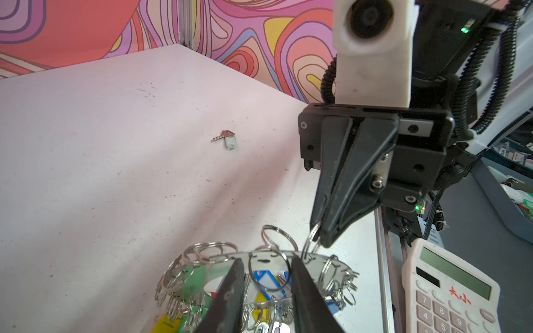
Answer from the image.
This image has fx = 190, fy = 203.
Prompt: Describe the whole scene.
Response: A black and white robotic gripper reaches over a pale tabletop, near a cluster of shiny metal loops with colourful pieces among them. A small item with a pale green part lies alone further back, and a white calculator is at the lower right. Behind the table is a surface with a swirling pattern in pink, orange and purple.

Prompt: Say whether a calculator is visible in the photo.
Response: Yes, it is.

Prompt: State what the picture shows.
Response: The picture shows a robotic gripper above a white table with shiny metal loops, a calculator and a brightly patterned backdrop.

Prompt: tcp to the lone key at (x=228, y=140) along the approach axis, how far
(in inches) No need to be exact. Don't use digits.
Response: Twelve inches

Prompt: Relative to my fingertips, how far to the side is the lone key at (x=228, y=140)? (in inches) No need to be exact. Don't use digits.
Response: Left three inches

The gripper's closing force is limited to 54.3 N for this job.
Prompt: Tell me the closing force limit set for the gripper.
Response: The closing force limit is 54.3 N.

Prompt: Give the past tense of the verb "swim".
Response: Swam

